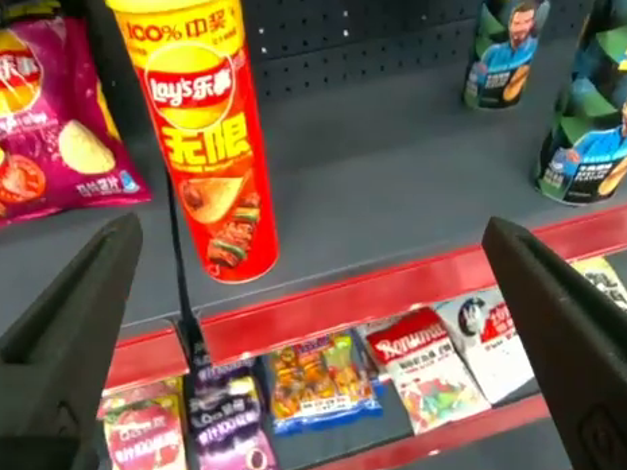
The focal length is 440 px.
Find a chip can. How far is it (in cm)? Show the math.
Location: (513, 19)
Opposite edges: (473, 46), (531, 58)
Span in pixels = sqrt((531 - 473)**2 + (58 - 46)**2) = 59 px
True span ~ 5.9 cm
Distance from the camera = focal length * true span / span in pixels = 440 * 5.9 / 59 = 44.0 cm
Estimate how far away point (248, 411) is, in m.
0.669
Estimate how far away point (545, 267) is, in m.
0.104
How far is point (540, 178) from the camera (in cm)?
37.0
